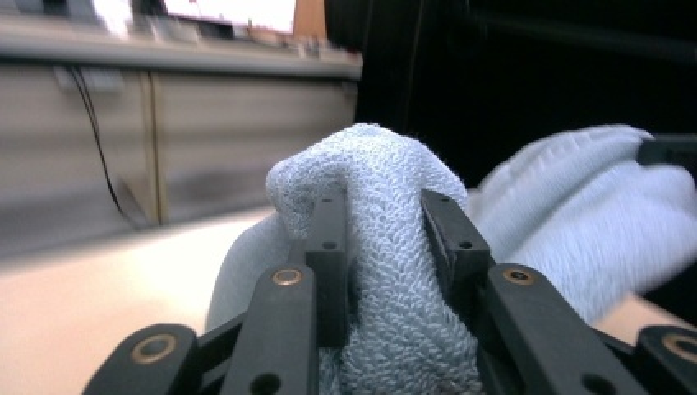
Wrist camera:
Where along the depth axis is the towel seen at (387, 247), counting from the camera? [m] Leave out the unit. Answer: 0.089
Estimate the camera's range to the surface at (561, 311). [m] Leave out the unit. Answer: 0.060
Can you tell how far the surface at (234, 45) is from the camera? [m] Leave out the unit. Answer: 1.495
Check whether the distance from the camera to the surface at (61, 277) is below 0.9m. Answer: Yes.
